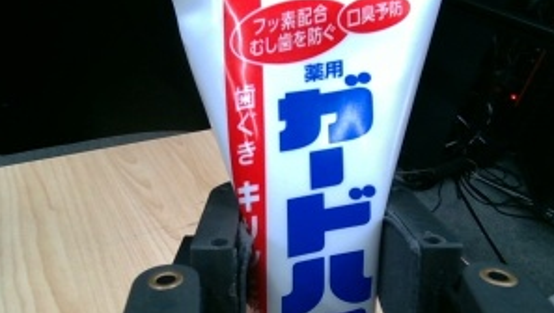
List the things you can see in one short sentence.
I can see a tube of toothpaste between my black gripper fingers, a light wooden tabletop, and some dark cables in the background.
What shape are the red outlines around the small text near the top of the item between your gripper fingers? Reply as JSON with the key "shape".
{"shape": "oval"}
As seen in the photo, which lies farther from the camera: the surface at <30, 304> or the surface at <165, 204>? Answer in a sentence.
Of the surface at <30, 304> and the surface at <165, 204>, the more remote from the camera is the surface at <165, 204>.
Which lies at a shorter distance from the camera: the white toothpaste tube at <316, 181> or the surface at <467, 176>? Answer in a sentence.
Between the white toothpaste tube at <316, 181> and the surface at <467, 176>, the lens is nearest to the white toothpaste tube at <316, 181>.
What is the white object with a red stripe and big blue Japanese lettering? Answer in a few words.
A tube of toothpaste
